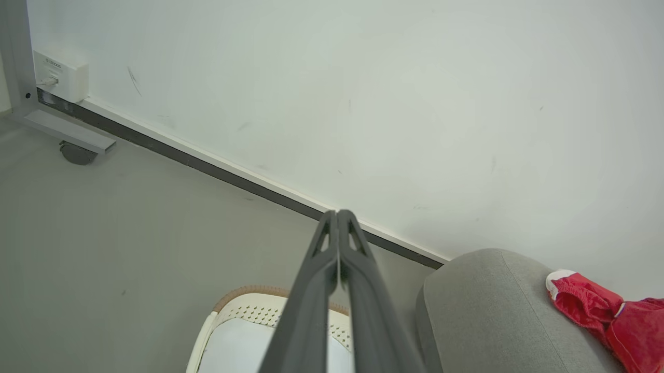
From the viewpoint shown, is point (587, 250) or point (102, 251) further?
point (587, 250)

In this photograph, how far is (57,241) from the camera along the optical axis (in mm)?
431

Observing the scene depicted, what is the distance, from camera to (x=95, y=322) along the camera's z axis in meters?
0.392

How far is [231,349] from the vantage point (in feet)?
1.351

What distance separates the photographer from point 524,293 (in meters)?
0.490

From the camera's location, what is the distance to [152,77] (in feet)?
1.876

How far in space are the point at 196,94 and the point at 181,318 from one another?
49.2 cm

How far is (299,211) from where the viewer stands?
80.9cm

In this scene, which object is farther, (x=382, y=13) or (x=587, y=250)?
(x=587, y=250)

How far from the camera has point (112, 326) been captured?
0.400 metres

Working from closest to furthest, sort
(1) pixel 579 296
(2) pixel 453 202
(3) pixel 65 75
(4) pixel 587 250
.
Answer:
(1) pixel 579 296
(3) pixel 65 75
(2) pixel 453 202
(4) pixel 587 250

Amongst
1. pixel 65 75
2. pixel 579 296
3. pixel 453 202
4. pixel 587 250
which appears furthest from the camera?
pixel 587 250

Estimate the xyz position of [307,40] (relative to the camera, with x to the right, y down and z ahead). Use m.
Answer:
(-0.050, -0.329, 0.522)

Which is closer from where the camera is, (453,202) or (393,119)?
(393,119)

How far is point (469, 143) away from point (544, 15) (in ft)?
0.963

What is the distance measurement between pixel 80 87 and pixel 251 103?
1.315 ft

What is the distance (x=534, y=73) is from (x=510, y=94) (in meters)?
0.062

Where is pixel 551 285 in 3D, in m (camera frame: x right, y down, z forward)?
(0.435, 0.175, 0.482)

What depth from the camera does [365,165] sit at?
27.68 inches

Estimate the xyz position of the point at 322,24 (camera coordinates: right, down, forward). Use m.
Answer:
(-0.018, -0.351, 0.505)

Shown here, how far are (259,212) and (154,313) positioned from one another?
0.352 meters

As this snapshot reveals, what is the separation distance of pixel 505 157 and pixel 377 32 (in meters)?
0.471

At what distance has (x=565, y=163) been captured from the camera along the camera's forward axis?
0.679 m
